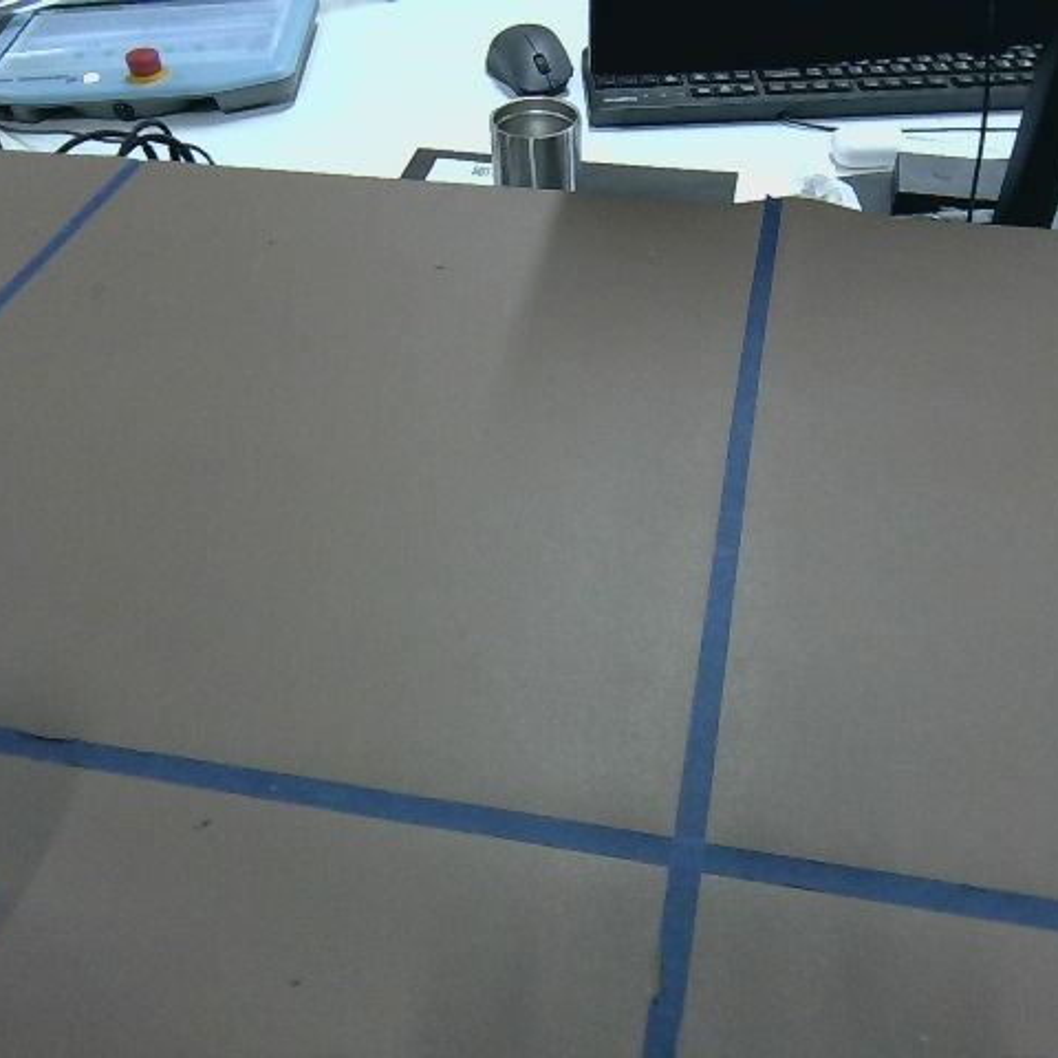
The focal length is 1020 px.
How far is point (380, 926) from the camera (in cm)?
31.6
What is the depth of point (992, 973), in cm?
30.3
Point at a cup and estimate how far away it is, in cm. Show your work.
Position in the image: (536, 131)
Endpoints: (492, 144), (578, 144)
Size in pixels = 578 − 492 = 86 px
True size ≈ 5.4 cm
Depth = focal length × true size / size in pixels = 1020 × 5.4 / 86 = 64.0 cm
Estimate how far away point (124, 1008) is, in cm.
30.1
